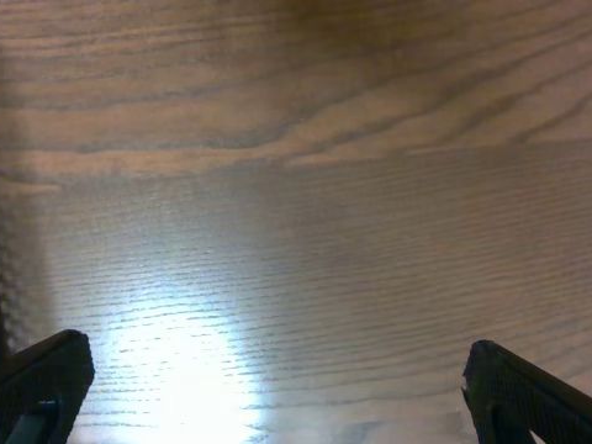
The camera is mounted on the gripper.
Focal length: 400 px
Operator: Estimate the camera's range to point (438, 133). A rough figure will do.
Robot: 25 centimetres
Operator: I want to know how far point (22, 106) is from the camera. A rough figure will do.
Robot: 23 centimetres
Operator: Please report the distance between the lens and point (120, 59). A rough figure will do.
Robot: 23 centimetres
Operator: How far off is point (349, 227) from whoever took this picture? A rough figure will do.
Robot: 25 centimetres
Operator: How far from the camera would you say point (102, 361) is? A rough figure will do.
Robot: 25 centimetres
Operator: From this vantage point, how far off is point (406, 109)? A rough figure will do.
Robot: 25 centimetres
